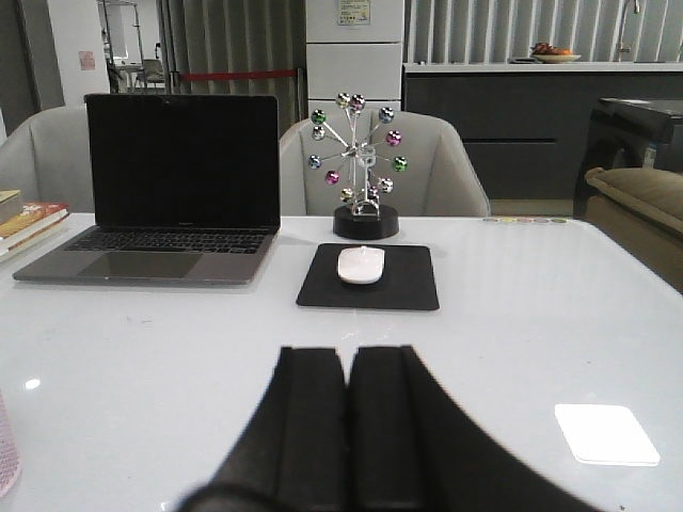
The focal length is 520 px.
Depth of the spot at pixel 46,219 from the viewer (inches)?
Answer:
31.7 inches
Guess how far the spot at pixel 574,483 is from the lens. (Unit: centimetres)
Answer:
36.0 centimetres
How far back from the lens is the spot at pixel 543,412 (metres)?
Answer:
0.430 metres
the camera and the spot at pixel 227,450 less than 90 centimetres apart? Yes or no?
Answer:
Yes
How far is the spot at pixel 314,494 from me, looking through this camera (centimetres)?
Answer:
7.5 centimetres
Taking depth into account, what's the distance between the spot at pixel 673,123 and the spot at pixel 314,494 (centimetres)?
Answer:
183.0 centimetres
